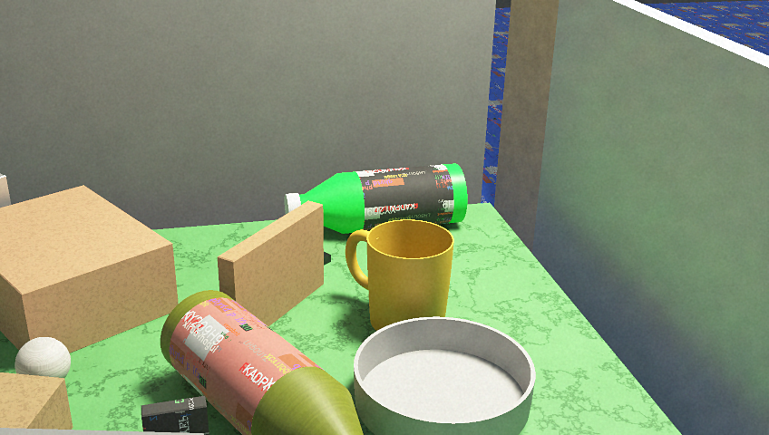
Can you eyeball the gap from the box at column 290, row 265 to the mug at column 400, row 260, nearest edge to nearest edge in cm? 2.7
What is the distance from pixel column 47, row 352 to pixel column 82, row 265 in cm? 8.5
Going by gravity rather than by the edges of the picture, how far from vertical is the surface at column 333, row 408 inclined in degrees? 62
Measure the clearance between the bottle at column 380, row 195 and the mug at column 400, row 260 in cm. 9.9
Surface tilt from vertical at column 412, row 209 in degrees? 0
